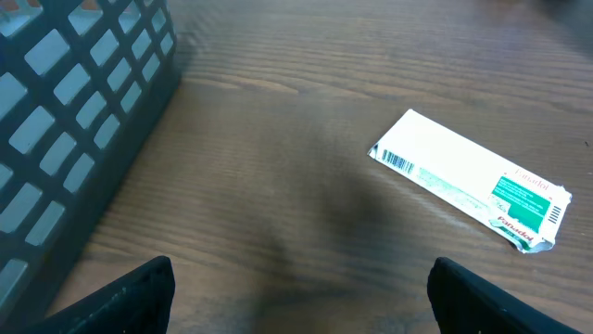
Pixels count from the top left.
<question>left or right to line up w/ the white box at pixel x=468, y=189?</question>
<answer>right</answer>
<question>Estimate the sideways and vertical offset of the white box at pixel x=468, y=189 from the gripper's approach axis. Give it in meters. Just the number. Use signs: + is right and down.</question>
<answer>(0.12, 0.03)</answer>
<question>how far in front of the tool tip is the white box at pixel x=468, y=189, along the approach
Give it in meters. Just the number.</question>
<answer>0.11</answer>
